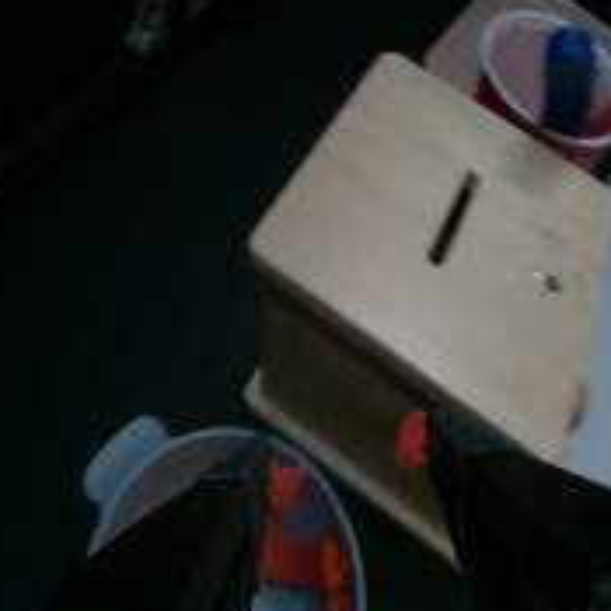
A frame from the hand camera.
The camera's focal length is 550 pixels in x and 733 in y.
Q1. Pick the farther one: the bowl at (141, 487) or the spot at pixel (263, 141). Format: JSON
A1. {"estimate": "spot at pixel (263, 141)"}

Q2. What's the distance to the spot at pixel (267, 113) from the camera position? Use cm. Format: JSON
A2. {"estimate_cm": 54.6}

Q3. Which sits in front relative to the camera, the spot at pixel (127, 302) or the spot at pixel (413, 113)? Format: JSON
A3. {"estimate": "spot at pixel (413, 113)"}

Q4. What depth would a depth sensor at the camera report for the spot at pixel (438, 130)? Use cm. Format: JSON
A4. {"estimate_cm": 34.5}

